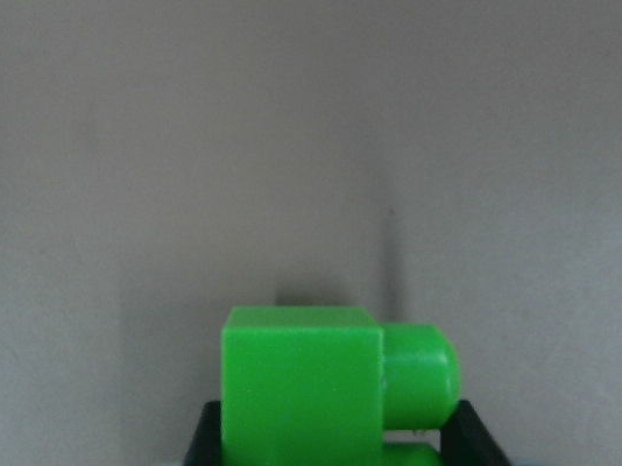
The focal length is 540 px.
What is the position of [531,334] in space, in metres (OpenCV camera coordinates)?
(0.072, 0.033, 0.179)

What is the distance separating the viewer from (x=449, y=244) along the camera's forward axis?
0.583 ft

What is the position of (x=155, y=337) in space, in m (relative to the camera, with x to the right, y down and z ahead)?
(-0.050, 0.033, 0.172)

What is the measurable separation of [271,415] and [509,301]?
92 mm

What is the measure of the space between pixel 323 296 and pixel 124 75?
0.095 metres

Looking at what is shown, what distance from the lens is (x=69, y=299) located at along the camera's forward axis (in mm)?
170

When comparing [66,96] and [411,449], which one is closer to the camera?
[411,449]

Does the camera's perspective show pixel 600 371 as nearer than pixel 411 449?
No

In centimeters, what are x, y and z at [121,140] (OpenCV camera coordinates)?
(-6.0, -3.0, 17.2)

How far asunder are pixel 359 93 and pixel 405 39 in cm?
2.4

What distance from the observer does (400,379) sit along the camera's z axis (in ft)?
0.445

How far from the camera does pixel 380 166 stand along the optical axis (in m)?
0.176

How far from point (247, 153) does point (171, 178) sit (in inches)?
1.01

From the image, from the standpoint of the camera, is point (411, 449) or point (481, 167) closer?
point (411, 449)

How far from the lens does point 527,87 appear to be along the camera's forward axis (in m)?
0.179

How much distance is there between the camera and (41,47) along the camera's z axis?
17.0 cm

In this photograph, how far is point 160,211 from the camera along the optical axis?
17.2 cm

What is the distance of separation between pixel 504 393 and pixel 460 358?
0.73 inches

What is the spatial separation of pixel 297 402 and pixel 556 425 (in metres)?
0.101

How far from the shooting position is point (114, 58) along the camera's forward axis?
0.171 metres

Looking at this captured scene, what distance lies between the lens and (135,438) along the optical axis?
0.172 meters
